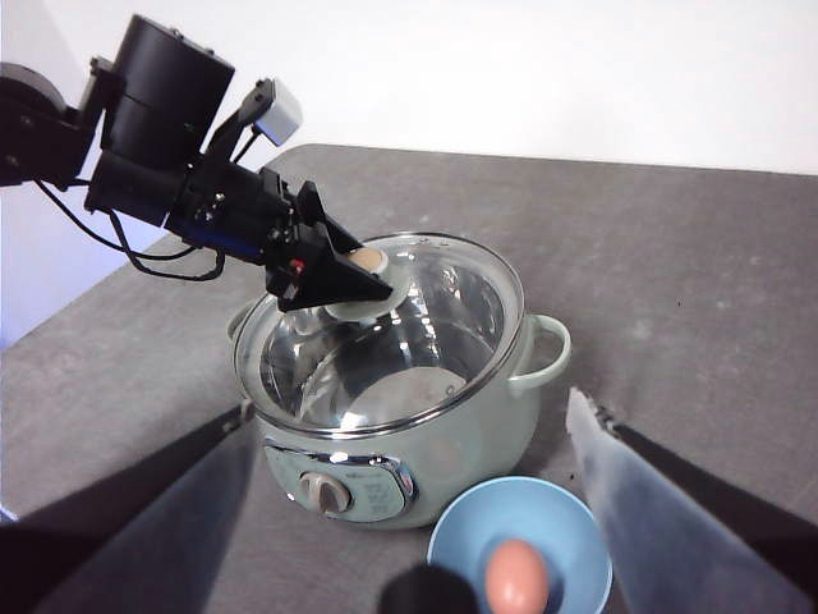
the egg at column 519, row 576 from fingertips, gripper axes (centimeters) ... 7 to the right, 23 down, 18 forward
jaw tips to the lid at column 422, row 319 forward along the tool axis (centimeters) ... 38
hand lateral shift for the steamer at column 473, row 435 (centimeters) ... 4 to the right
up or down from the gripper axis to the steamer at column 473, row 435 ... down
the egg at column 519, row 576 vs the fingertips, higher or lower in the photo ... lower
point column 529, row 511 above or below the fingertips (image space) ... below
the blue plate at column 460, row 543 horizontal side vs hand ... right
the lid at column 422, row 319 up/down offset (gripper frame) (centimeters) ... 13 down
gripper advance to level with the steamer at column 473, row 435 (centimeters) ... 23
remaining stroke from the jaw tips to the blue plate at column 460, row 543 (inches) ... 8
